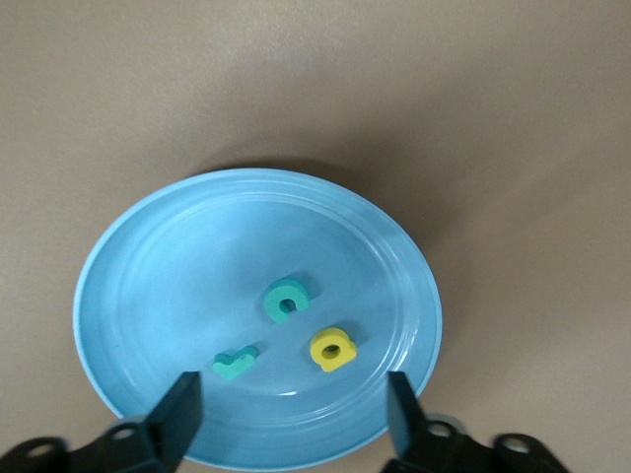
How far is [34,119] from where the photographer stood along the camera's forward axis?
0.18m

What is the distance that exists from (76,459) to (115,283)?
11.7cm

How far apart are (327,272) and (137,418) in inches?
4.89

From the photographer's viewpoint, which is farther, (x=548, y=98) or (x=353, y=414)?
(x=353, y=414)

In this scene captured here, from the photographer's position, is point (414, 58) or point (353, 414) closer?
point (414, 58)

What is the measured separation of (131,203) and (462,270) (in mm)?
191

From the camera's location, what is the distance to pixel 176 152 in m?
0.19

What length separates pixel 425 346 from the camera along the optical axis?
0.22 m

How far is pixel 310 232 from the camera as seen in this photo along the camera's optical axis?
0.21 m

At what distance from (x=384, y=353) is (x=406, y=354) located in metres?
0.01

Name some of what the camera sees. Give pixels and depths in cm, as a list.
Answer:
- blue plate [159, 256]: 20.7 cm

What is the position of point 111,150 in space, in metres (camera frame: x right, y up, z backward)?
(-0.104, 0.045, -0.190)

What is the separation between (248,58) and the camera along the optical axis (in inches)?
7.03

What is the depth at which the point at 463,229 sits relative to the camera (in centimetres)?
21.8

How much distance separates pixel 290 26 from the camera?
0.17 meters

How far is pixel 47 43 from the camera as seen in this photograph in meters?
0.17

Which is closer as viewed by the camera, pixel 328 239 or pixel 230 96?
pixel 230 96

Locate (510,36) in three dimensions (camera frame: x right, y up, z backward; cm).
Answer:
(9.2, 9.8, -18.2)
